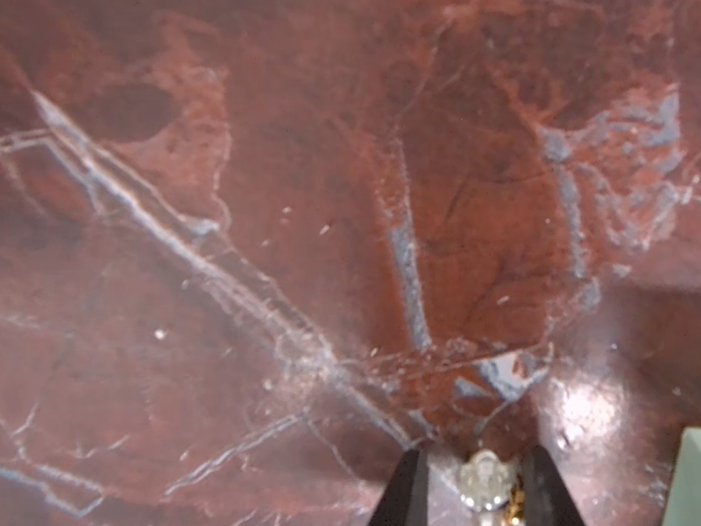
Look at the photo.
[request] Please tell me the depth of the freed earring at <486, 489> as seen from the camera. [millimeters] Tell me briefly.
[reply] From the viewpoint of this photo, the freed earring at <486, 489> is 95mm away.
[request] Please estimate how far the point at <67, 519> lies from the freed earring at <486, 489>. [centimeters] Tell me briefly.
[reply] The distance from the point at <67, 519> to the freed earring at <486, 489> is 8.8cm.
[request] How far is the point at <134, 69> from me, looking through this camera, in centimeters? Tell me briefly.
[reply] The depth of the point at <134, 69> is 8.6cm.
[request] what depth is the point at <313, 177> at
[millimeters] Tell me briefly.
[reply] The point at <313, 177> appears at a camera distance of 85mm.
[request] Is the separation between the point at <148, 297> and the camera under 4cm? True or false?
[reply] False
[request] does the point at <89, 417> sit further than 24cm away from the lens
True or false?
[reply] False
